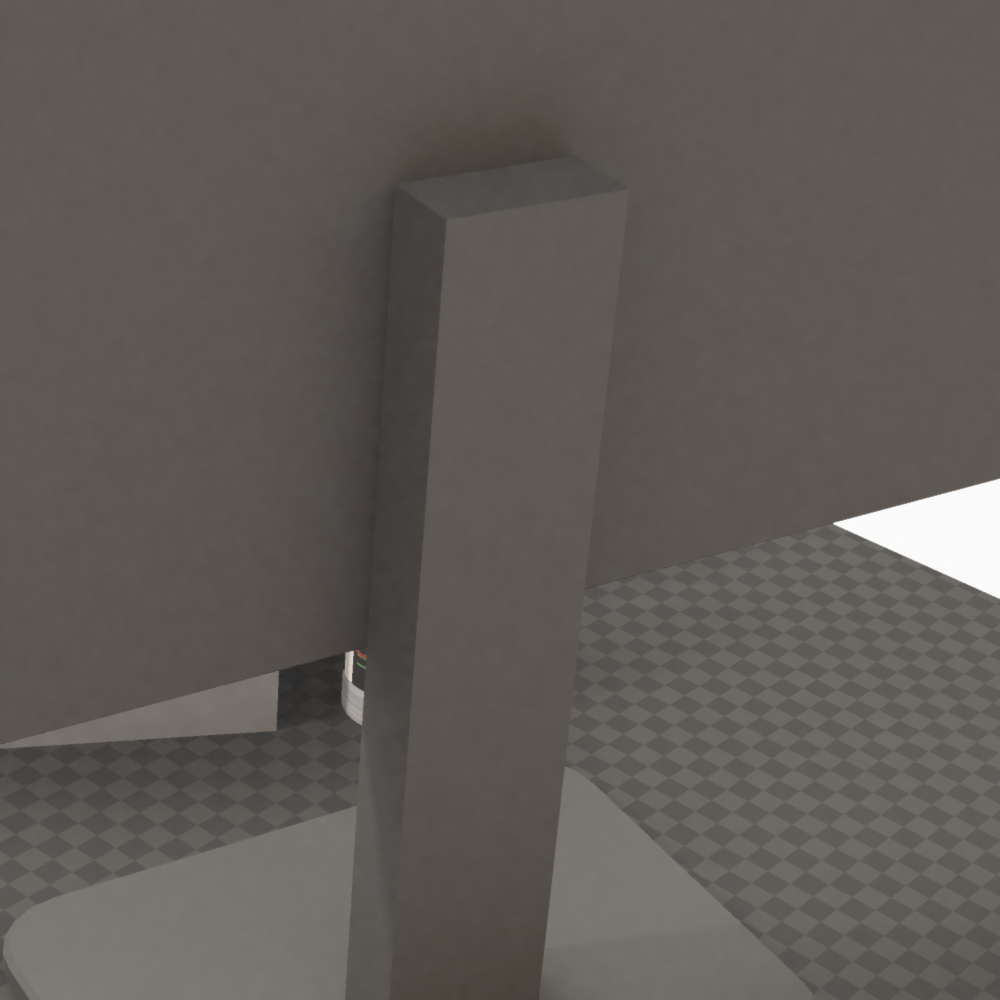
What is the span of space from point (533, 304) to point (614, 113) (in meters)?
0.06

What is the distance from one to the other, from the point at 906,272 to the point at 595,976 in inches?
9.46

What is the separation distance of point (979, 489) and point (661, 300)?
1.78 m

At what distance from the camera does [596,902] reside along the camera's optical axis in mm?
799

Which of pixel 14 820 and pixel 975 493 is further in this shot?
pixel 975 493

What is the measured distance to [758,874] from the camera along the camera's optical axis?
0.83 meters

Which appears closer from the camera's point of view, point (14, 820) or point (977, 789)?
point (14, 820)

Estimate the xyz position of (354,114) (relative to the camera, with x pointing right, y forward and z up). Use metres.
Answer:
(-0.036, 0.600, 0.095)

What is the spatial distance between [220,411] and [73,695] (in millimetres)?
85

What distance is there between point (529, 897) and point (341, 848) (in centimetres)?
10.5

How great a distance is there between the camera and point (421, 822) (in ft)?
2.26

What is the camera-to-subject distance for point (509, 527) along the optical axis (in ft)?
2.15

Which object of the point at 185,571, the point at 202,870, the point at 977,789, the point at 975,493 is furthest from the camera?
the point at 975,493

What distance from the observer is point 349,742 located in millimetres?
885

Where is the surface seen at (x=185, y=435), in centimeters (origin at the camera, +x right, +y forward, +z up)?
(-8.0, 61.6, 1.6)

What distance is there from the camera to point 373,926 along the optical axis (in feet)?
2.35

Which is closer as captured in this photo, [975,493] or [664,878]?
[664,878]

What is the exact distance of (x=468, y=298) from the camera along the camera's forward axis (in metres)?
0.61

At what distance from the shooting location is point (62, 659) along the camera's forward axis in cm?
62.7

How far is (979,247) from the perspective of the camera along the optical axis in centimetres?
74.6

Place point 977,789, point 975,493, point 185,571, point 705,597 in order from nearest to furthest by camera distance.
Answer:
point 185,571 → point 977,789 → point 705,597 → point 975,493

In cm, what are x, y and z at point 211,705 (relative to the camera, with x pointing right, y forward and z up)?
(-10.4, 87.6, -7.4)

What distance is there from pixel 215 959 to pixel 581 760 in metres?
0.18
